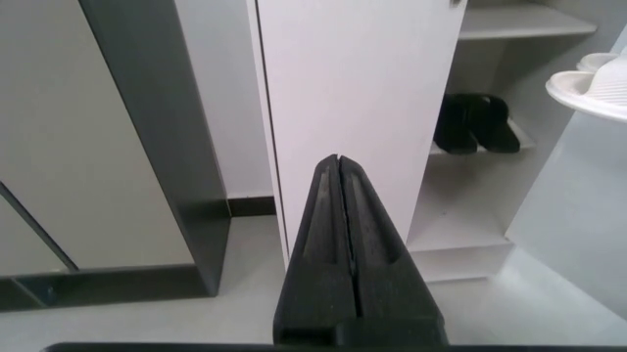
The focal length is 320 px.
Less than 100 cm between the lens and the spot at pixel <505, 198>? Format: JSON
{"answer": true}
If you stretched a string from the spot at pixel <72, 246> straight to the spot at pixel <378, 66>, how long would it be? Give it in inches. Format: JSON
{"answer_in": 25.4}
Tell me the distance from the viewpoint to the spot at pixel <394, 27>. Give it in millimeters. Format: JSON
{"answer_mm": 393}
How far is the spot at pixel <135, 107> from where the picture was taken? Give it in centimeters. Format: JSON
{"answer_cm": 44.6}
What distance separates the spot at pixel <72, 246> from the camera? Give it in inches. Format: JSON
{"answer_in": 24.6}
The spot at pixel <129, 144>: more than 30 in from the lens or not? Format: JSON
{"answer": false}
